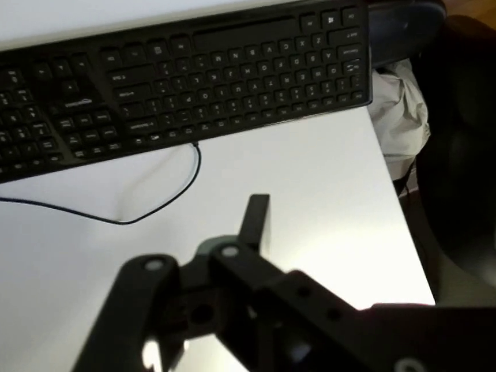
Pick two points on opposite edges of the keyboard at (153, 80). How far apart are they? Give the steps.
True size ≈ 13.5 cm
Opposite edges: (144, 26), (165, 146)
Size in the image = √((165 − 144)² + (146 − 26)²) = 122 px
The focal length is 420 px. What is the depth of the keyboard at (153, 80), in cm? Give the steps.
Depth = focal length × true size ÷ size in the image = 420 × 13.5 ÷ 122 = 46.5 cm
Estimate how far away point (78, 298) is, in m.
0.620
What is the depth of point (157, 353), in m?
0.086
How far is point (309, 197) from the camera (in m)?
0.620
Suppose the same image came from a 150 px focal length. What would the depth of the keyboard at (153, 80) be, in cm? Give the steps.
Depth = focal length × true size ÷ size in the image = 150 × 13.5 ÷ 122 = 16.6 cm
